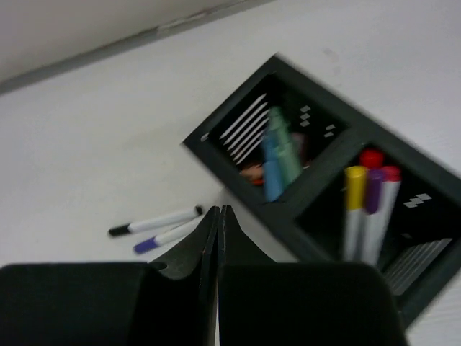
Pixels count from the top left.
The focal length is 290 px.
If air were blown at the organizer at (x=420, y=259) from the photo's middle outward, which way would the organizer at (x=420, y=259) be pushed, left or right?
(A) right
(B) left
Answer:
(A) right
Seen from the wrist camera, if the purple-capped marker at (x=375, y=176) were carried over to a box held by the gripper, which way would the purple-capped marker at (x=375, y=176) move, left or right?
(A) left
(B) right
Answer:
(A) left
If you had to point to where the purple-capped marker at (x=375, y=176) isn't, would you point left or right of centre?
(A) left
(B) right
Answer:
(A) left
